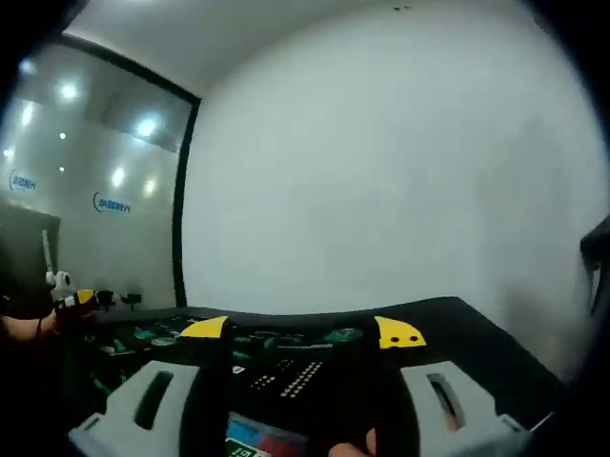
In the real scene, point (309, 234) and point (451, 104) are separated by 713 millimetres, point to point.
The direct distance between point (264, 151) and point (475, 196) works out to 809 millimetres.
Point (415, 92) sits 536 millimetres from the camera.
